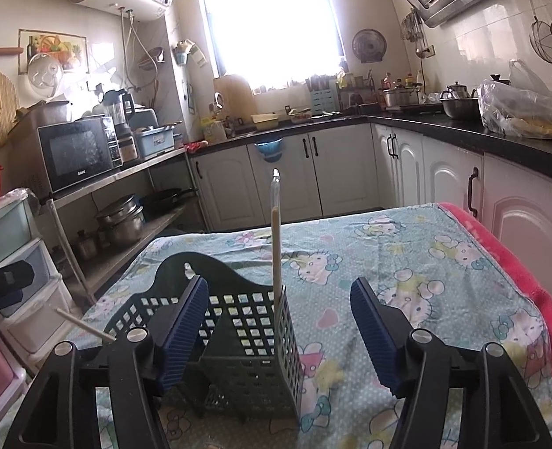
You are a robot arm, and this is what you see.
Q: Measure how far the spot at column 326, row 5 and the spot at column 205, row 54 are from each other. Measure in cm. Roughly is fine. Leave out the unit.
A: 116
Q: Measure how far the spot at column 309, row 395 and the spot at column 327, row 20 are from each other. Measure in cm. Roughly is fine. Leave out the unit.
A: 253
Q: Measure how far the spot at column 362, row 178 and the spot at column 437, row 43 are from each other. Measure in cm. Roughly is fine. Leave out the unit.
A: 109
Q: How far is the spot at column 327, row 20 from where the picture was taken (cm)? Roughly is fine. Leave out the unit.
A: 182
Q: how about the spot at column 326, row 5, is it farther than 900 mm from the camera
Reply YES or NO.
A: YES
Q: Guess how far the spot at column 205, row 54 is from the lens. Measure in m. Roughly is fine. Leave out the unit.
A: 1.98
